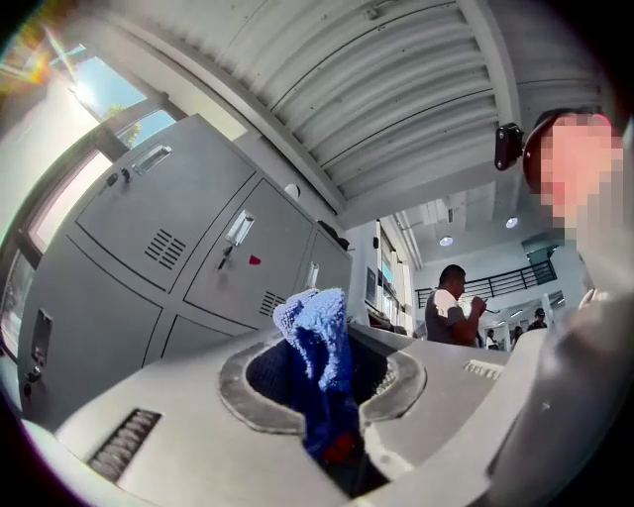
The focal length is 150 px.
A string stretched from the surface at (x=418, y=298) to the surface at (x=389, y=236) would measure 10 ft.
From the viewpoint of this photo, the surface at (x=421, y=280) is 18 ft away.
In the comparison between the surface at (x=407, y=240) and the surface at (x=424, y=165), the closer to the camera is the surface at (x=424, y=165).
